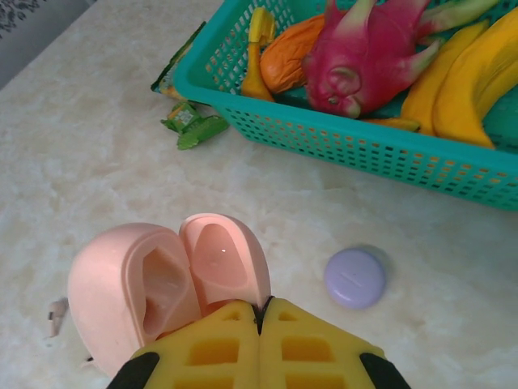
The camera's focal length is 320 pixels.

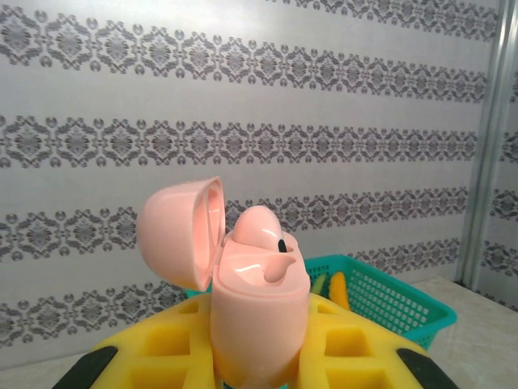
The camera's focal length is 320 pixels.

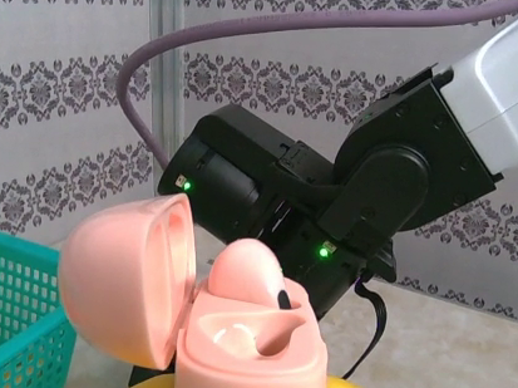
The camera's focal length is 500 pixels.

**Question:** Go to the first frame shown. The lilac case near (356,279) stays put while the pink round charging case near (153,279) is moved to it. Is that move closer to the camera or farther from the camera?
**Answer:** Farther

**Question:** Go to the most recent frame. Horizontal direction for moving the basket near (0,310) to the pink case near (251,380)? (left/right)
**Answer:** Right

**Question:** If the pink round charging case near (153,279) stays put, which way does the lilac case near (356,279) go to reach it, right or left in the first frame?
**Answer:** Left

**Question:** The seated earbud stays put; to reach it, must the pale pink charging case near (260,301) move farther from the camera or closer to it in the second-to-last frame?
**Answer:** Farther

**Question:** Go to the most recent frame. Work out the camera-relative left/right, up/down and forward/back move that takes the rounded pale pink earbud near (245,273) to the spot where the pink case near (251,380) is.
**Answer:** 0.1 cm to the right, then 1.0 cm down, then 2.6 cm back

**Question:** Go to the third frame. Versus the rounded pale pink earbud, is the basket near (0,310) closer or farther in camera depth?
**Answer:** Farther

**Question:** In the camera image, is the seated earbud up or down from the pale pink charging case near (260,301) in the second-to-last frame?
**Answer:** Up

